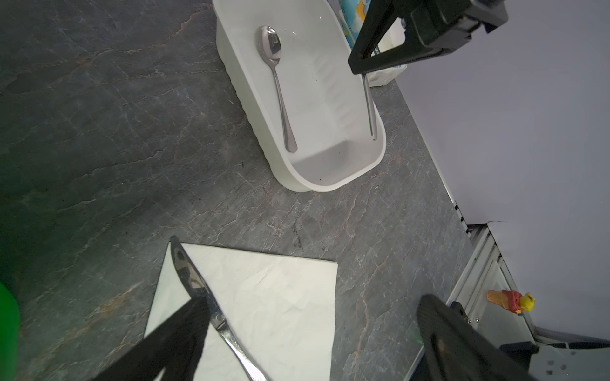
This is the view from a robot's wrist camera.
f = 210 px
> After a left-right flip of the picture, where would the knife at column 194, row 283 sit relative to the fork at column 369, row 105: right or left?
right
> If you listed the objects in the order a Hebrew reader scans a line, which comes first, the knife at column 194, row 283 or the fork at column 369, row 105?
the fork
